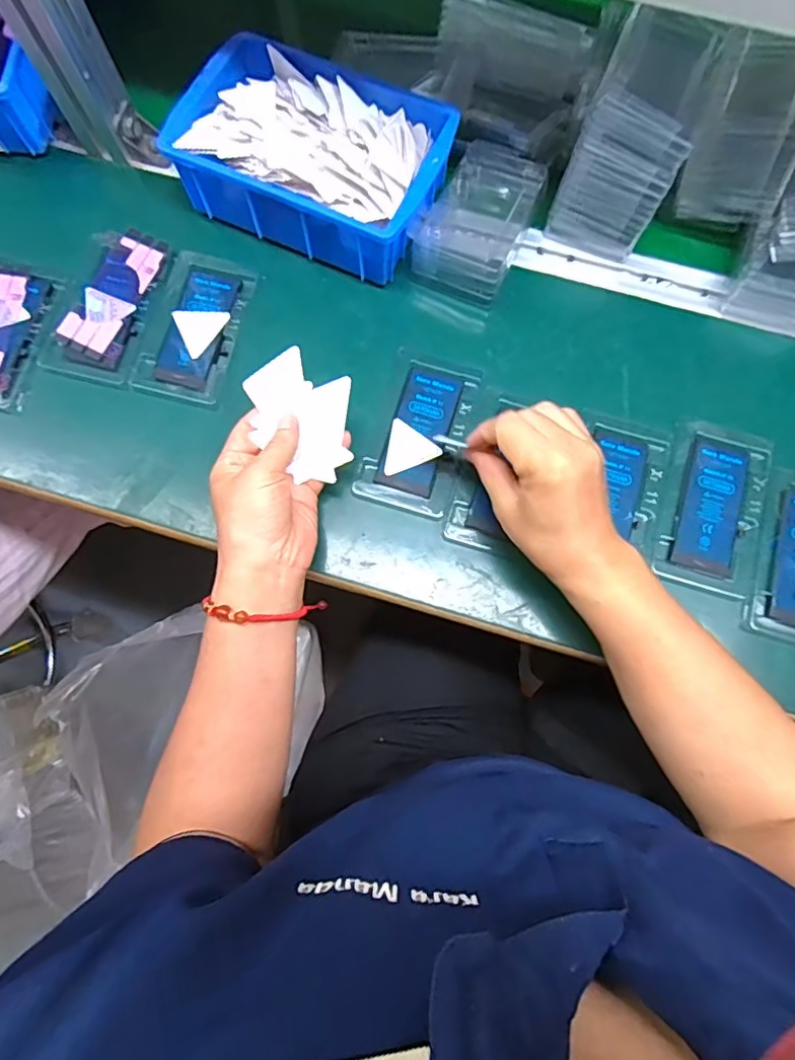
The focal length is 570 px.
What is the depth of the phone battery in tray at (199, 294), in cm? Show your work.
Opposite edges: (219, 259), (170, 398)
Physical size ~ 11.9 cm
Size in the image = sqrt((219 - 170)**2 + (398 - 259)**2) = 147 px
Distance = focal length * physical size / size in the image = 570 * 11.9 / 147 = 46.1 cm
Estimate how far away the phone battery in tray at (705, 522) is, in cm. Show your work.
Opposite edges: (729, 431), (698, 589)
Physical size ~ 12.1 cm
Size in the image = sqrt((729 - 698)**2 + (589 - 431)**2) = 161 px
Distance = focal length * physical size / size in the image = 570 * 12.1 / 161 = 42.8 cm
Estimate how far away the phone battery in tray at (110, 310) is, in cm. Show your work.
Opposite edges: (140, 235), (72, 372)
Physical size ~ 12.5 cm
Size in the image = sqrt((140 - 72)**2 + (372 - 235)**2) = 153 px
Distance = focal length * physical size / size in the image = 570 * 12.5 / 153 = 46.6 cm
